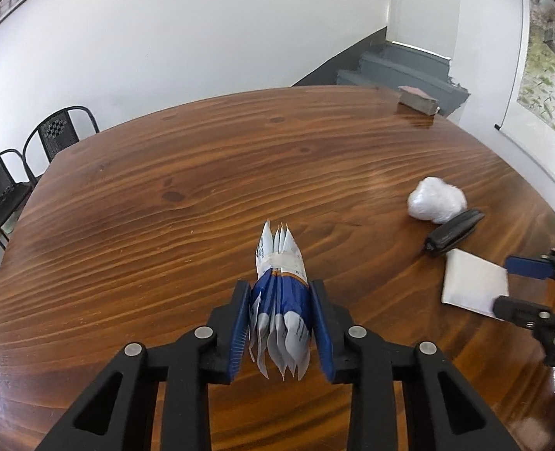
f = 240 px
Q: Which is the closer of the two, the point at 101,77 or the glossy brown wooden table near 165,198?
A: the glossy brown wooden table near 165,198
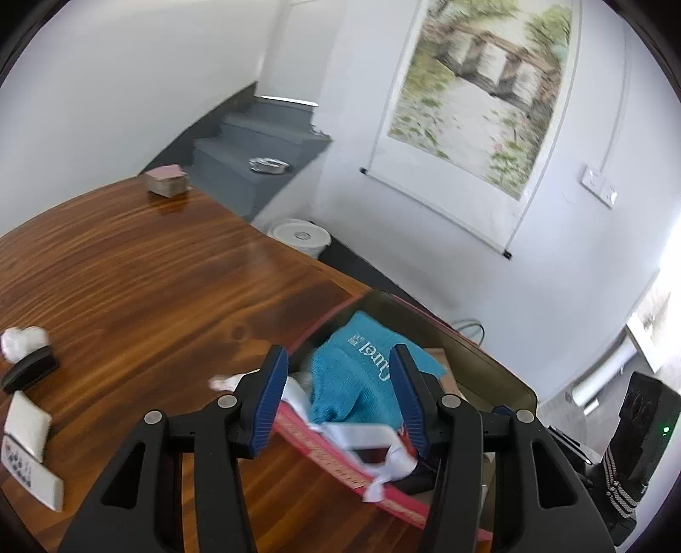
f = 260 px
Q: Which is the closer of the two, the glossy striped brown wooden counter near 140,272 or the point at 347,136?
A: the glossy striped brown wooden counter near 140,272
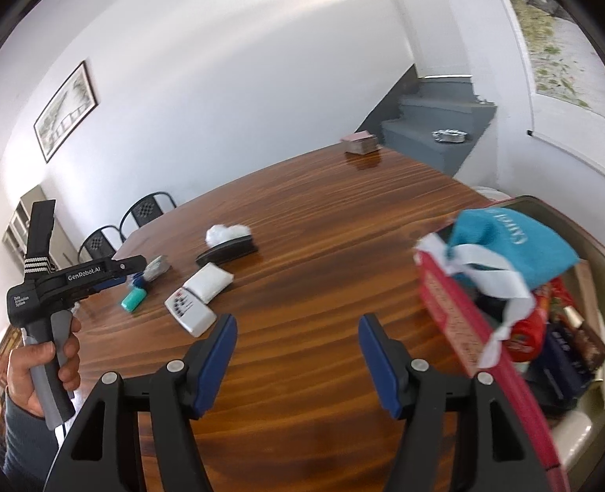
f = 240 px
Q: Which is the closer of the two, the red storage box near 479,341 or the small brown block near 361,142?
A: the red storage box
